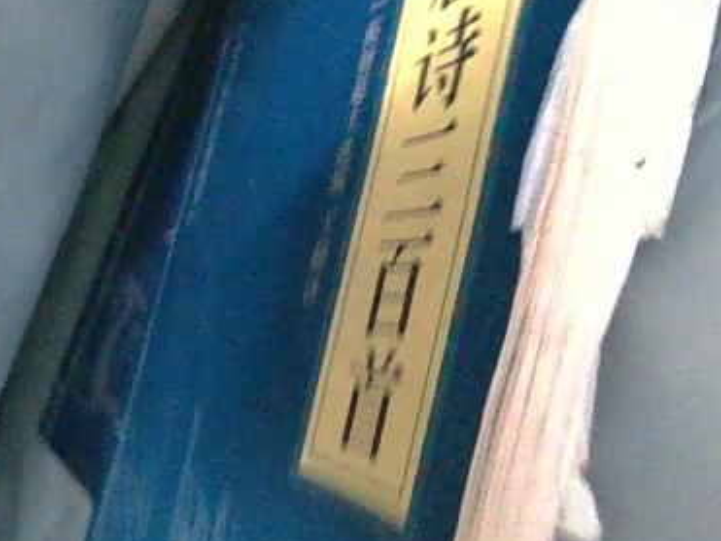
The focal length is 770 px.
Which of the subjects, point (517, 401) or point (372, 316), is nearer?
point (517, 401)

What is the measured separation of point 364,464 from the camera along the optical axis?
0.354 feet

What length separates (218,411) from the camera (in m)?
0.15

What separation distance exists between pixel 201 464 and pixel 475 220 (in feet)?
0.25

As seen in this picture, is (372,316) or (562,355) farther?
(372,316)

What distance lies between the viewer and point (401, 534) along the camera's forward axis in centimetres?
9.9

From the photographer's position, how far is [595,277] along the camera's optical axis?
0.09m

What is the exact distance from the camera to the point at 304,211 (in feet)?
0.47

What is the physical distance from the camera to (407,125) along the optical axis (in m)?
0.12

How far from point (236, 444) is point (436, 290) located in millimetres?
53

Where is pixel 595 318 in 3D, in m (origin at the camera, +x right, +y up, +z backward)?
(0.027, -0.006, -0.090)

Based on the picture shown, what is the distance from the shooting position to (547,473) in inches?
3.46

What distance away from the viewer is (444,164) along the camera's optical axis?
0.372 ft

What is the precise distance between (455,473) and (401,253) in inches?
1.38

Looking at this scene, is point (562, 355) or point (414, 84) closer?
point (562, 355)

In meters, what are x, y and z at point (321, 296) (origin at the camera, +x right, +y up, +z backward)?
(-0.007, -0.004, -0.129)

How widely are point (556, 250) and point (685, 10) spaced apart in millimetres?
34

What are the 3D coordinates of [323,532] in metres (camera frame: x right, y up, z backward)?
(-0.005, -0.039, -0.111)

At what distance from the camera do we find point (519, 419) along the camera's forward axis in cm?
8.9

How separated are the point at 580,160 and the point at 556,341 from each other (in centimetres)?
2.1
